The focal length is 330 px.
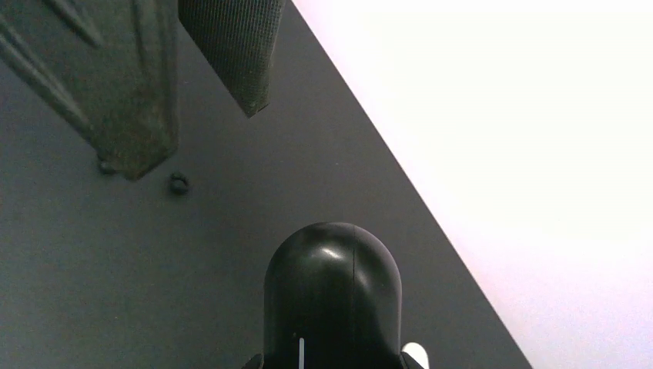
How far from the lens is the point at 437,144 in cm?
67.4

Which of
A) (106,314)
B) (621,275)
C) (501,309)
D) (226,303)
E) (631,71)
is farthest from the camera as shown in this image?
(501,309)

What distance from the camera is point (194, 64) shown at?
494 millimetres

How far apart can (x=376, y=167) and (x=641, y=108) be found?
1.331 ft

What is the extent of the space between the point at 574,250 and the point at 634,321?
0.14 m

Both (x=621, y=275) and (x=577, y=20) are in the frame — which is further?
(x=621, y=275)

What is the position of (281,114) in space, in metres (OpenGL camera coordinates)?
(-0.069, 0.120, -0.561)

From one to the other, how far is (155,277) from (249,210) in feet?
0.45

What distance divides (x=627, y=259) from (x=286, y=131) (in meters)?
0.58

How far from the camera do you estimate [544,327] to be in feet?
2.05

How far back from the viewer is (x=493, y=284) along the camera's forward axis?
66.6 centimetres

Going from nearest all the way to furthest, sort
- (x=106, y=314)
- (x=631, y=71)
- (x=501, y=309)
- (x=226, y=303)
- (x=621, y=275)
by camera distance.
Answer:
1. (x=106, y=314)
2. (x=226, y=303)
3. (x=631, y=71)
4. (x=621, y=275)
5. (x=501, y=309)

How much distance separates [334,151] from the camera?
1.958 feet

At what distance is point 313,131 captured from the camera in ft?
1.94

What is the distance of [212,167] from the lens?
422 mm

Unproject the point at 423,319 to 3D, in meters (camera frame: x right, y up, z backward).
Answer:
(0.157, -0.209, -0.518)

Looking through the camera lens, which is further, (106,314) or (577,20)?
(577,20)

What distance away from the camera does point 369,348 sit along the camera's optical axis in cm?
8.7

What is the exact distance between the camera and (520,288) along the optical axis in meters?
0.64

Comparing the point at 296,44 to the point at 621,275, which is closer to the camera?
the point at 621,275

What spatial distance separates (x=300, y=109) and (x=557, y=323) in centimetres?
61.5

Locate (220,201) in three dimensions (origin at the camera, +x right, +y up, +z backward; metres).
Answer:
(-0.125, -0.019, -0.406)

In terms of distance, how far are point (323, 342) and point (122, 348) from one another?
27.2cm
